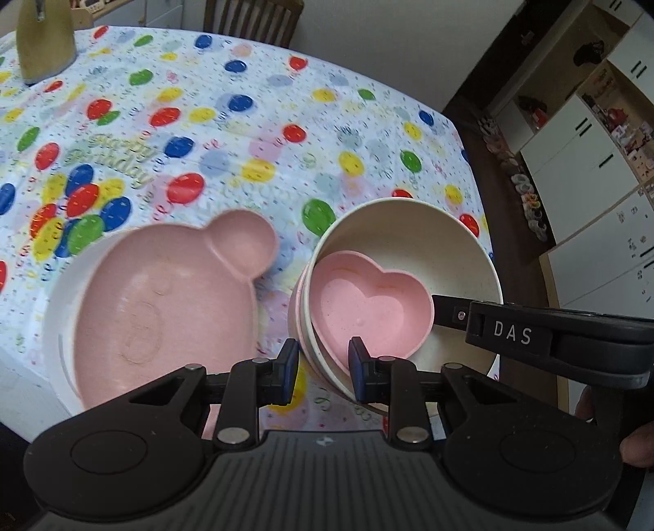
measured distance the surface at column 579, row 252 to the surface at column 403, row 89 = 147.7 cm
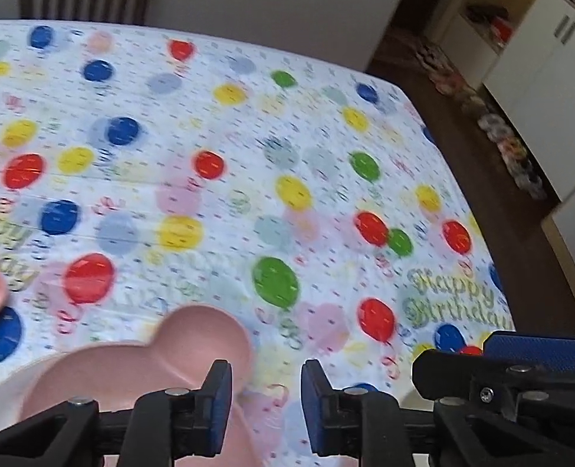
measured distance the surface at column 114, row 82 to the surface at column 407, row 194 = 40.1 cm
